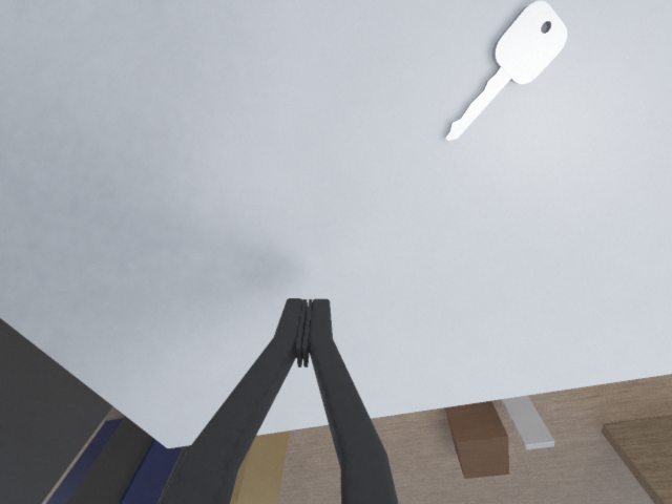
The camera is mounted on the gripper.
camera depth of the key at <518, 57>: 0.11 m
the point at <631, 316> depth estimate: 0.19 m
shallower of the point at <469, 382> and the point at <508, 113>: the point at <508, 113>
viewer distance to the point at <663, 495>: 1.43 m
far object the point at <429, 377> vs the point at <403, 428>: the point at <403, 428>
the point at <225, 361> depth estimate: 0.22 m
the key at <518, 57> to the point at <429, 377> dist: 0.22 m
